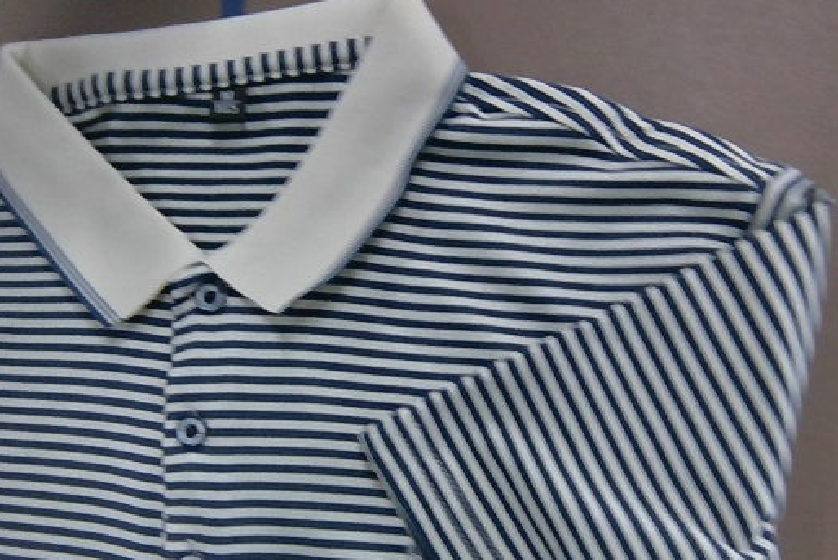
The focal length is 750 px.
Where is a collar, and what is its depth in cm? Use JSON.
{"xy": [105, 237], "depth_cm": 28.8}
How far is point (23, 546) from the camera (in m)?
0.279
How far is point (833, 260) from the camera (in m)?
0.255
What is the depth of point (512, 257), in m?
0.268
